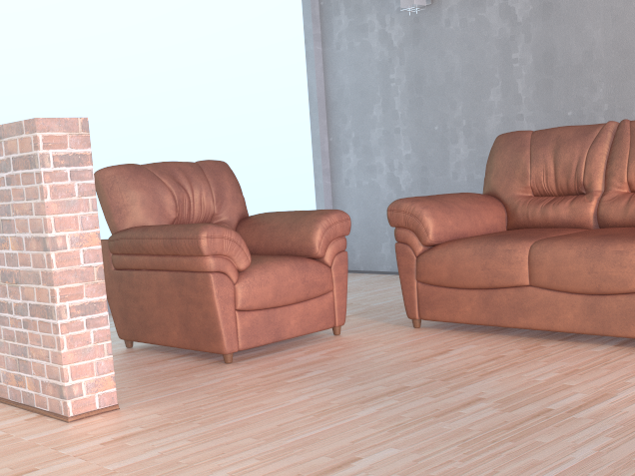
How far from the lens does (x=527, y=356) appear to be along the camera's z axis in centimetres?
362

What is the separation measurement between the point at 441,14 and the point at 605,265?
3114 mm

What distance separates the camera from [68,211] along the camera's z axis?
309cm

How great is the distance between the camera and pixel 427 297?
4.33 m

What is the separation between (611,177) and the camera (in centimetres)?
433

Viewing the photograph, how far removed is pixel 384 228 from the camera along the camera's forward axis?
6.80m

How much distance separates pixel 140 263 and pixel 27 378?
969mm

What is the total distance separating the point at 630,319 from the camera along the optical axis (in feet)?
11.8

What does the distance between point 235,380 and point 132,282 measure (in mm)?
934

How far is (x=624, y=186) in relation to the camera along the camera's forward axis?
14.1 feet

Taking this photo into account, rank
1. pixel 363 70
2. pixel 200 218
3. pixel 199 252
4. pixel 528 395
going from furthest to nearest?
pixel 363 70 > pixel 200 218 > pixel 199 252 > pixel 528 395

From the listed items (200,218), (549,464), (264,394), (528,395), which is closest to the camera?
(549,464)

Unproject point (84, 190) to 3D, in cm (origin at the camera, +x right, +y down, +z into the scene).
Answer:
(-82, -17, 313)

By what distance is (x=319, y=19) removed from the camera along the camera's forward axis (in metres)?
7.07

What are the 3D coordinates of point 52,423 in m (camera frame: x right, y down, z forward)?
(-0.93, 0.65, 3.08)

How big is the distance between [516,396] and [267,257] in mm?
1533

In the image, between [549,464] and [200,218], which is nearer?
[549,464]

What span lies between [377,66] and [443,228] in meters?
2.66

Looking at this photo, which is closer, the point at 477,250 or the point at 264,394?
the point at 264,394

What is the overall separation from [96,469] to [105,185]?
206 centimetres

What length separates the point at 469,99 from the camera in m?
6.14

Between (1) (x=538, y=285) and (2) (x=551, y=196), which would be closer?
(1) (x=538, y=285)

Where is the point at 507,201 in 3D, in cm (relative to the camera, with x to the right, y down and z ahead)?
(101, -19, 473)
